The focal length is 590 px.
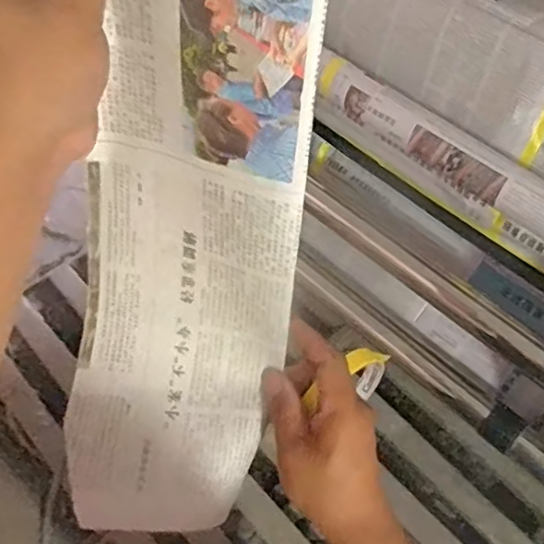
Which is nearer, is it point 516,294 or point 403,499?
point 516,294

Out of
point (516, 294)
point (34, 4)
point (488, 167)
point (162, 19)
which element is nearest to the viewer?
point (34, 4)

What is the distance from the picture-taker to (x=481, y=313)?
36.24 inches

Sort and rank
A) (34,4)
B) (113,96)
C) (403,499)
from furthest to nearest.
(403,499), (113,96), (34,4)

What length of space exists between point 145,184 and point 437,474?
1377 millimetres

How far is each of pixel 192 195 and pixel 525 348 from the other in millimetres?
693

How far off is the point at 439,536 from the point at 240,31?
138.2 cm

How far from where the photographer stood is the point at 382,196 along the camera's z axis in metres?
0.987

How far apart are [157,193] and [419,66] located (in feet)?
1.590

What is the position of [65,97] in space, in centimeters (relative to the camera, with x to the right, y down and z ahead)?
(-9.3, -8.0, 28.6)

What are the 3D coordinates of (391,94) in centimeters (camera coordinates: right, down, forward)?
(14.1, -20.7, 67.4)

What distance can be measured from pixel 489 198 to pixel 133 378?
404mm

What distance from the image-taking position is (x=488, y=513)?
4.619 feet

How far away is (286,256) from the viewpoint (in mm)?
363

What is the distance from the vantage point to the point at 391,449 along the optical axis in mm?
1581

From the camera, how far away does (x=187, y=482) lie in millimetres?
394

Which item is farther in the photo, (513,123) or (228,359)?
(513,123)

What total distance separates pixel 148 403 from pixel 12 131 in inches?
7.92

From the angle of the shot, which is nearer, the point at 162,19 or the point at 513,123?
the point at 162,19

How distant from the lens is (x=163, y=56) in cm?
32.4

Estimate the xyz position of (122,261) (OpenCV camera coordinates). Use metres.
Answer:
(-0.097, -0.007, 0.406)

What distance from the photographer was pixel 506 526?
1.356 metres

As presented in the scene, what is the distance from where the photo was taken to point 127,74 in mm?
340
